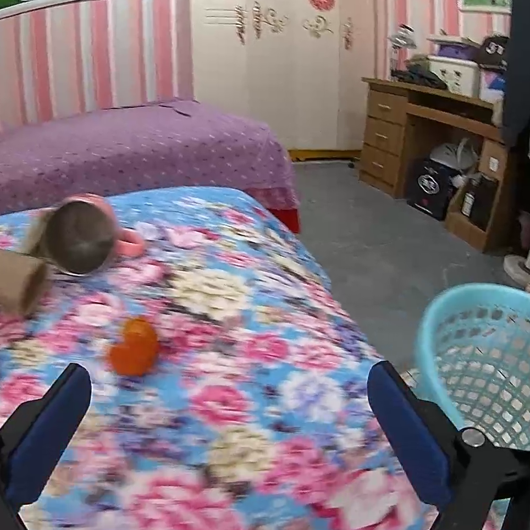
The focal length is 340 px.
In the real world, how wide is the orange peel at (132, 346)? 0.029m.
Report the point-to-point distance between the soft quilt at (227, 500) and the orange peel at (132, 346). 0.113m.
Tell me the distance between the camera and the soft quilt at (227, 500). 0.145m.
